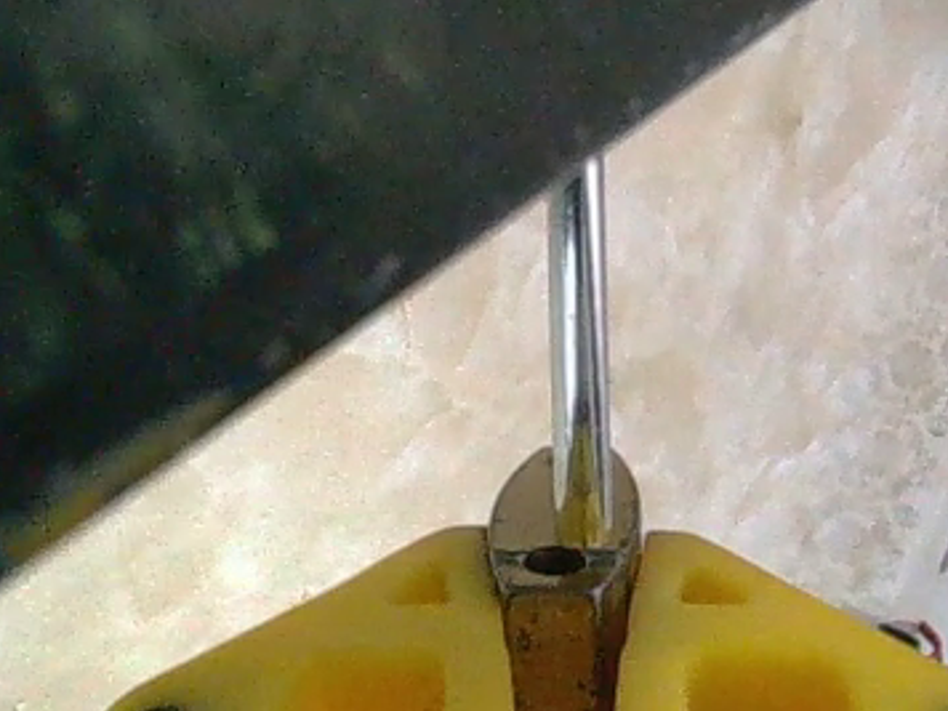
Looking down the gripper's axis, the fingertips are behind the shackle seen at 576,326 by 12 millimeters.
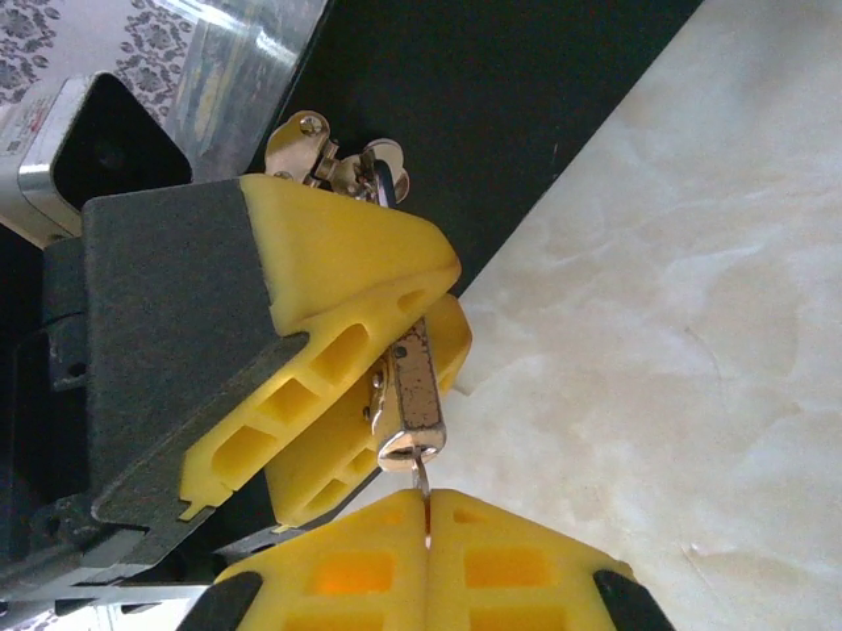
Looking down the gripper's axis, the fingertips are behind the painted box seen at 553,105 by 81 millimeters.
